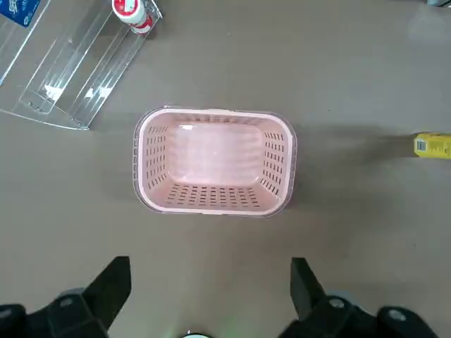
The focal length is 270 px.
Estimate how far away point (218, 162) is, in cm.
67.7
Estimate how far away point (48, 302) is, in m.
0.725
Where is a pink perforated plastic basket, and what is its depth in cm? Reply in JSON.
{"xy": [215, 163], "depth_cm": 67.7}
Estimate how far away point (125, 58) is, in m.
0.627
